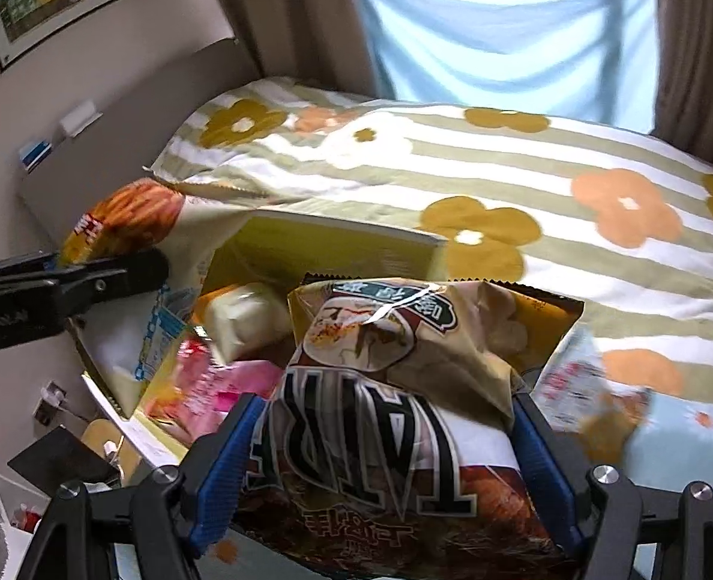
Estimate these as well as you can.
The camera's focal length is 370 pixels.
**Question:** Estimate how far from the lens the spot at column 219, row 442 is.
**Answer:** 84 mm

**Question:** Compared to the spot at column 359, row 488, how much farther from the lens is the spot at column 544, row 155?
**Answer:** 730 mm

**Question:** Please tell me the depth of the spot at column 491, row 68 as seen from the camera.
**Answer:** 1121 mm

**Question:** Of the spot at column 655, row 62 and the spot at column 503, row 406, which lies nearer to the camera?
**Answer:** the spot at column 503, row 406

**Question:** please estimate depth for the spot at column 622, row 292
**Answer:** 542 mm

**Question:** What distance separates the spot at column 491, row 68 from the spot at column 359, row 488?
**Answer:** 1440 mm

